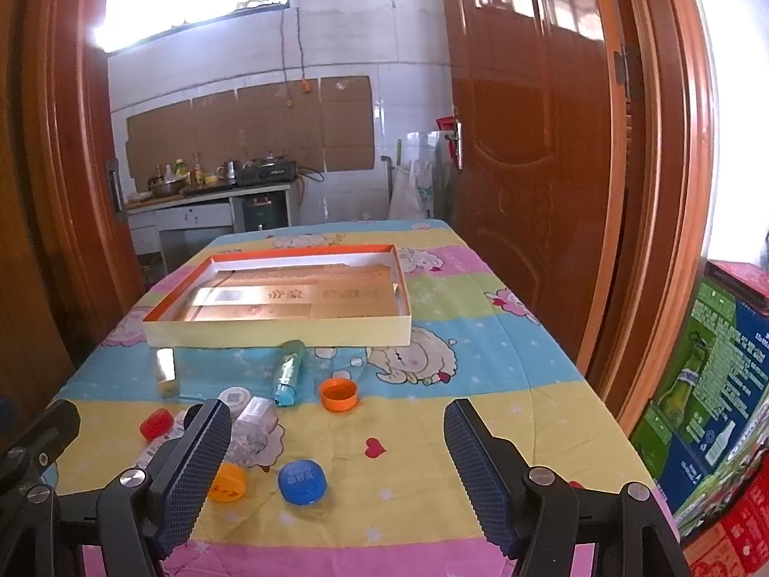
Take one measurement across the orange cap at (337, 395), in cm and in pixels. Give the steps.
Physical size ≈ 3.0 cm
Opposite edges: (320, 395), (357, 395)
Size in pixels = 357 − 320 = 37 px
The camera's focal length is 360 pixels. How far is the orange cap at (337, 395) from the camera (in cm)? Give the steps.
Depth = focal length × physical size ÷ size in pixels = 360 × 3.0 ÷ 37 = 29.2 cm
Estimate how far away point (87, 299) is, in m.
0.403
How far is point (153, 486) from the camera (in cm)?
6.7
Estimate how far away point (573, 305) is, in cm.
63.2
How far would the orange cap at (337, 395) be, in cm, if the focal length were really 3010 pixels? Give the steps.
Depth = focal length × physical size ÷ size in pixels = 3010 × 3.0 ÷ 37 = 244.1 cm
